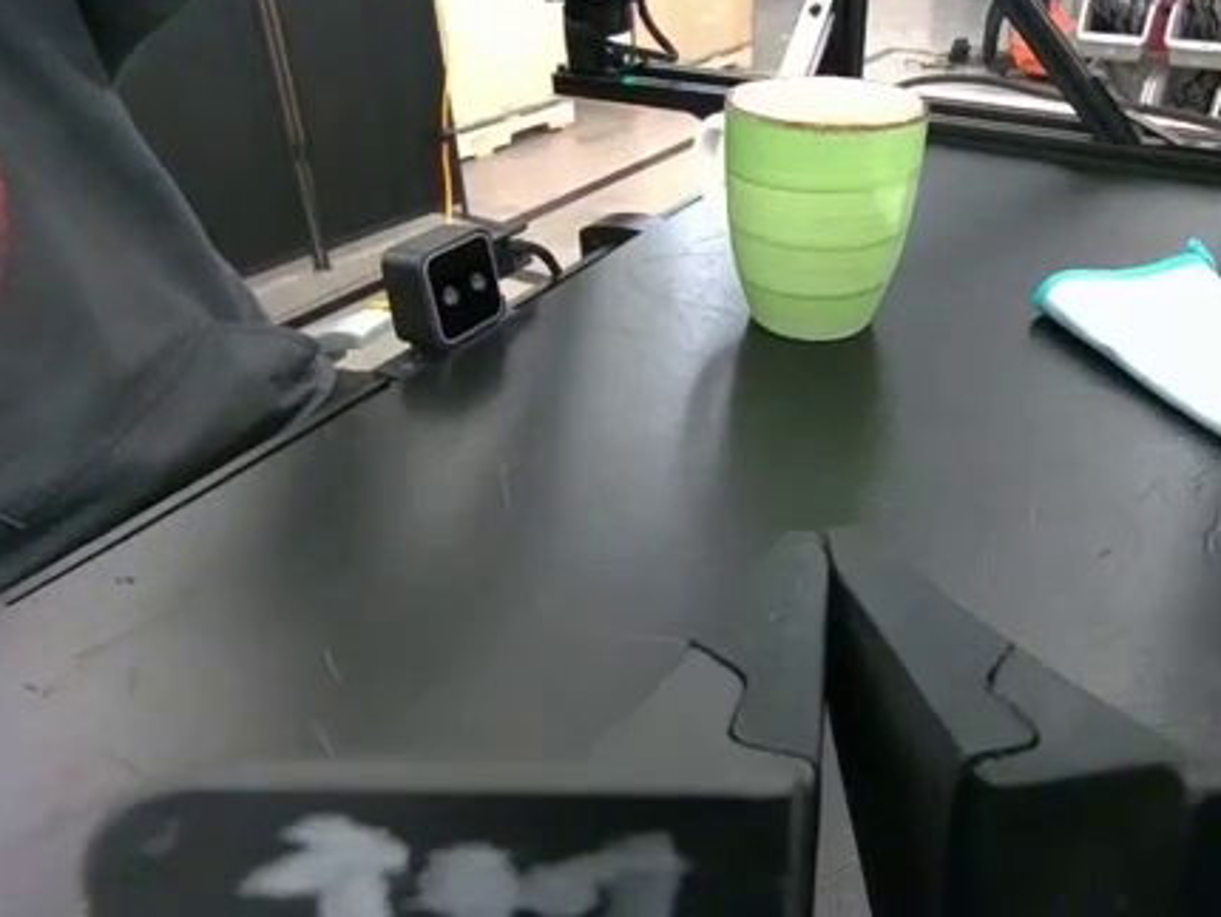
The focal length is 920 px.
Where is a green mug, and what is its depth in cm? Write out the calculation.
Location: (816, 137)
Endpoints: (725, 208), (912, 208)
Size in the image = 912 - 725 = 187 px
Physical size ≈ 8.3 cm
Depth = focal length · physical size / size in the image = 920 · 8.3 / 187 = 40.8 cm
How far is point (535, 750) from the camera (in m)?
0.245
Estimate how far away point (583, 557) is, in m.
0.310
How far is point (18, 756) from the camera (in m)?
0.244
